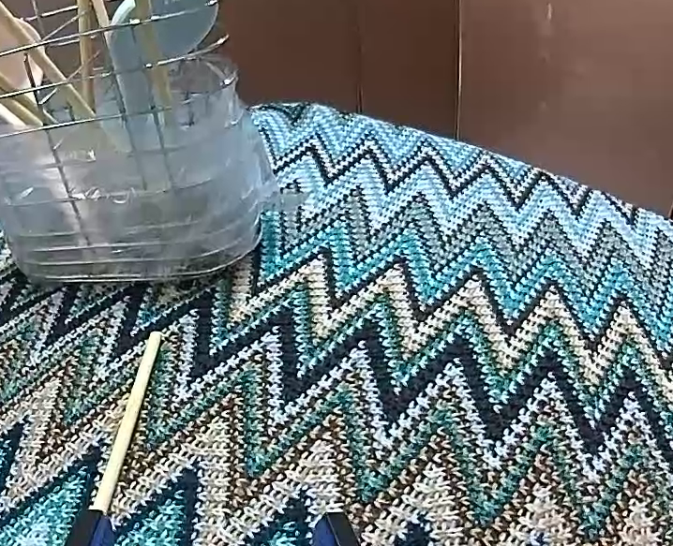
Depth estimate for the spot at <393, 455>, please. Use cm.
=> 19.7
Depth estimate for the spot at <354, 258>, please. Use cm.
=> 29.5
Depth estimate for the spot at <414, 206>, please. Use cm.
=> 33.7
